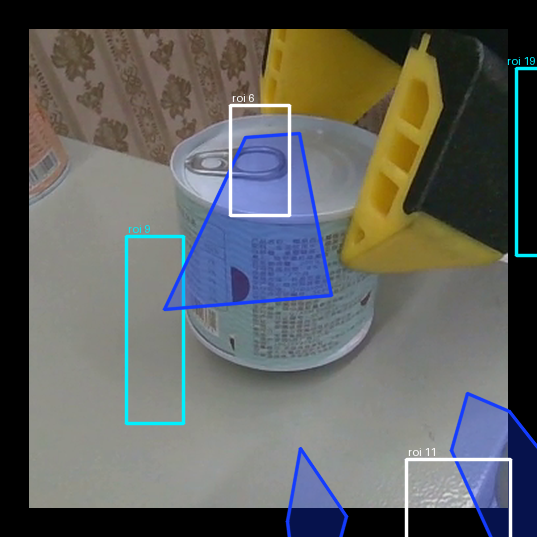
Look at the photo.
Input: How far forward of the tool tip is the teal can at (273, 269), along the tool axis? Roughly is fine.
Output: Around 7 cm forward.
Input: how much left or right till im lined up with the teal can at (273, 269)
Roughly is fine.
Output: About 1 cm to the right.
